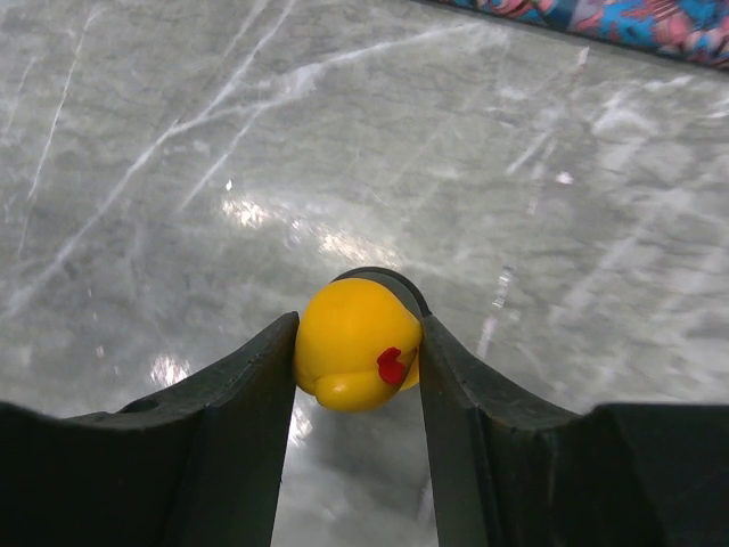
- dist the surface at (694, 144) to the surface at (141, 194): 9.3 inches
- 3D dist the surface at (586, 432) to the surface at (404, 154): 6.6 inches
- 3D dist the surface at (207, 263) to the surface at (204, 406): 5.0 inches
